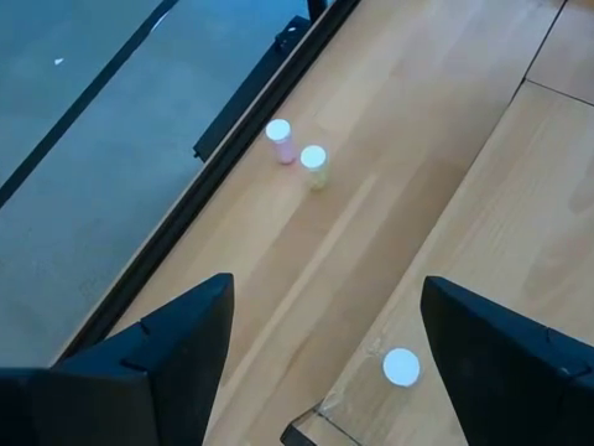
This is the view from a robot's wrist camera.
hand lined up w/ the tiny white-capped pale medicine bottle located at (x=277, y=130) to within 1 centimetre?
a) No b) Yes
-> a
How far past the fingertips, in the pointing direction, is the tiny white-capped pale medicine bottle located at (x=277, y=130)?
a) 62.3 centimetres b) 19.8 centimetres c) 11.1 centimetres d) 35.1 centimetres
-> d
